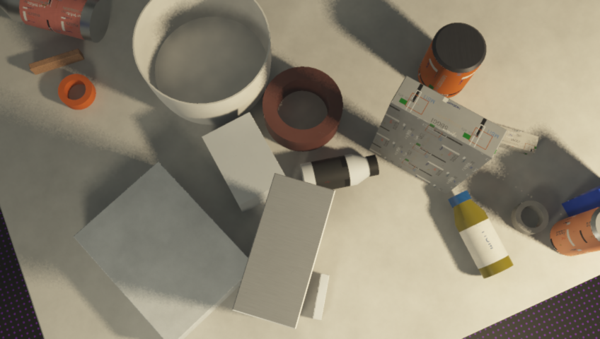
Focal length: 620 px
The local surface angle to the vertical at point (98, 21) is 0°.
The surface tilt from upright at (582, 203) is 0°.
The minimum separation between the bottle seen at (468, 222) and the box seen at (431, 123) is 0.9cm.
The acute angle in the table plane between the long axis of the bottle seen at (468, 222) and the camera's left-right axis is 65°.
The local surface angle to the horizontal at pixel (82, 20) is 32°.
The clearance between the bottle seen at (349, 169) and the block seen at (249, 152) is 2.4cm.
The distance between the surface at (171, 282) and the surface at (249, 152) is 20.2cm.
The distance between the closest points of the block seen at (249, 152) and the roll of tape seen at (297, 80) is 1.6cm.
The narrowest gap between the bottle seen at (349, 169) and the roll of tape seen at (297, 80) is 2.2cm.
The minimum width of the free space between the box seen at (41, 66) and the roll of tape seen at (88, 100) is 2.6cm.
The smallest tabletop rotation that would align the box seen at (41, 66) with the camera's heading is 69°.
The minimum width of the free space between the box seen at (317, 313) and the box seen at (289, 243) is 1.4cm.
